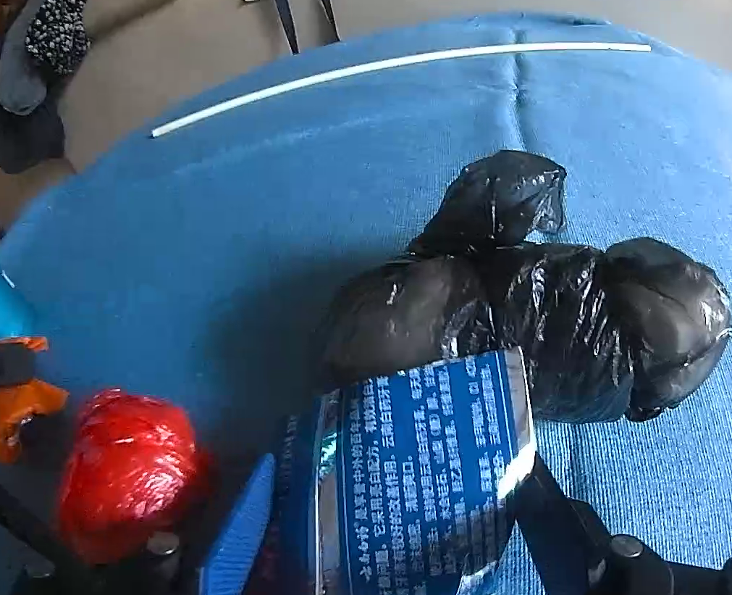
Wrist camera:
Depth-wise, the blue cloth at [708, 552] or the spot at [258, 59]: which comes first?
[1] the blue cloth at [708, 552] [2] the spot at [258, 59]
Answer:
1
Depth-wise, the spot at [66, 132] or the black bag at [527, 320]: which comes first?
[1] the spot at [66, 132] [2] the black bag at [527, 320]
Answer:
2
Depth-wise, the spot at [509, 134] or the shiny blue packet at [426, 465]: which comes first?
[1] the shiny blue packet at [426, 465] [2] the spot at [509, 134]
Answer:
1
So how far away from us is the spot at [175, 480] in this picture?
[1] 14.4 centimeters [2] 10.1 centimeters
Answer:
2
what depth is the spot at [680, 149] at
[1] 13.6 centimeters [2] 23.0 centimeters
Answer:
2
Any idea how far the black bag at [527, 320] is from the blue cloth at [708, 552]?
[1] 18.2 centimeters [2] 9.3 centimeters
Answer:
2
